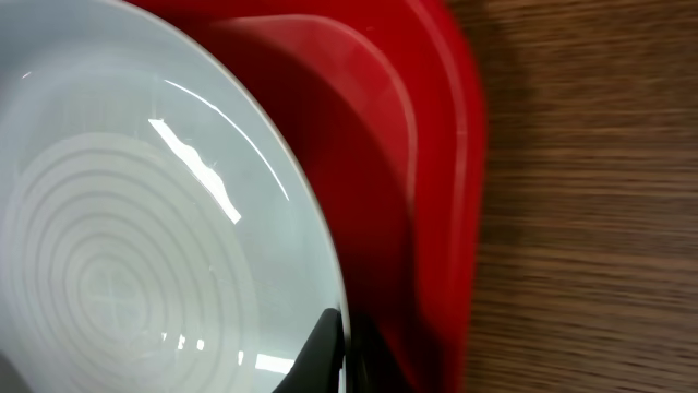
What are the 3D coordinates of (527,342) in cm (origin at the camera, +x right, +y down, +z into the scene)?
(4.7, 3.8, 9.1)

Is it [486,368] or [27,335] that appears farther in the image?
[27,335]

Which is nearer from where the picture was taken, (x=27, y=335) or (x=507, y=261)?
(x=507, y=261)

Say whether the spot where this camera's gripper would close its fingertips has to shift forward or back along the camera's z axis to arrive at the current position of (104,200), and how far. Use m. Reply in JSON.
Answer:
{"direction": "forward", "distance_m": 0.022}

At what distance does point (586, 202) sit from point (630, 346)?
0.04 m

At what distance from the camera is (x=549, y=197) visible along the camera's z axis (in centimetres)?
8.5

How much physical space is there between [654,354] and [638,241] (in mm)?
27

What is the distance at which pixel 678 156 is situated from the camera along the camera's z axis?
3.02 inches

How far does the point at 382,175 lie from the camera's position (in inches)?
3.64

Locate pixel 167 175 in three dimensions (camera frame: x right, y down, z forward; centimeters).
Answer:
(-5.5, -0.6, 10.8)

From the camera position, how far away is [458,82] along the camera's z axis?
0.08 metres

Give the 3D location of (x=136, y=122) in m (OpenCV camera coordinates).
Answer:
(-0.064, -0.022, 0.108)

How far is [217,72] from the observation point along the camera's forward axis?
0.09 metres

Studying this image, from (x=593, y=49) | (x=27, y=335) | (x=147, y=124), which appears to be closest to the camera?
(x=593, y=49)

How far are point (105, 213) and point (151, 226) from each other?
19 mm

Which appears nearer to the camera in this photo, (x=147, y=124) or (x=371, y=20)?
(x=371, y=20)

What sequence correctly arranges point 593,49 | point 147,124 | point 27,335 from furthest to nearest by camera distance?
point 27,335 → point 147,124 → point 593,49

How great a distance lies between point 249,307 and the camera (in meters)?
0.11

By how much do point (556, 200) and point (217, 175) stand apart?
9.0 centimetres

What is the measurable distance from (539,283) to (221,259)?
0.09 metres

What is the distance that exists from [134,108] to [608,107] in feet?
0.42

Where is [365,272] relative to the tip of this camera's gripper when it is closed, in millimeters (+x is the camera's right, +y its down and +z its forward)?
(6, -14, 2)

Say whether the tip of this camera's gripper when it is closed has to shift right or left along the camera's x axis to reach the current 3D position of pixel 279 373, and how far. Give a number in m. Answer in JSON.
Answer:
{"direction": "left", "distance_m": 0.020}

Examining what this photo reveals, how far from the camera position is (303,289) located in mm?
100

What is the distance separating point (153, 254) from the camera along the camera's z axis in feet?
0.38

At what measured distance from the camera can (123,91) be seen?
10.7cm

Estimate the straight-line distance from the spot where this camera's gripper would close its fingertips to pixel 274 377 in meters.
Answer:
0.03
